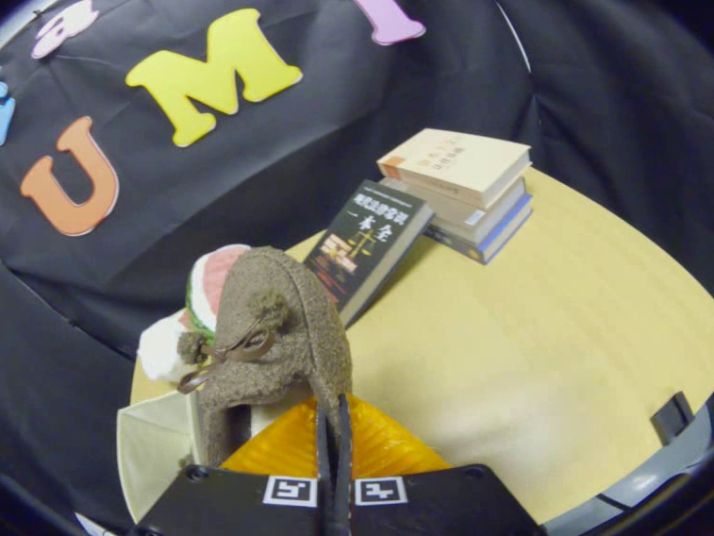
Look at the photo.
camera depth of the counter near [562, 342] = 32.0 cm
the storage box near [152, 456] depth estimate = 29.9 cm
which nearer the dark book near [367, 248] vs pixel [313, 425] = pixel [313, 425]
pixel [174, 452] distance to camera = 35.0 cm
